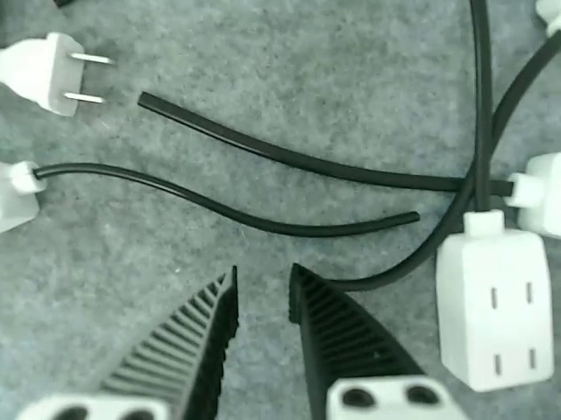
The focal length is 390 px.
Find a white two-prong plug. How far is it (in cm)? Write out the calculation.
Pixel: (41, 70)
Edges: (37, 102), (71, 38)
Span in pixels = sqrt((71 - 37)**2 + (102 - 38)**2) = 72 px
Physical span ~ 2.4 cm
Distance from the camera = focal length * physical span / span in pixels = 390 * 2.4 / 72 = 13.0 cm
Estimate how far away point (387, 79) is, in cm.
14.4
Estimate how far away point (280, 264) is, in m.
0.143
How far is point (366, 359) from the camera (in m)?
0.086
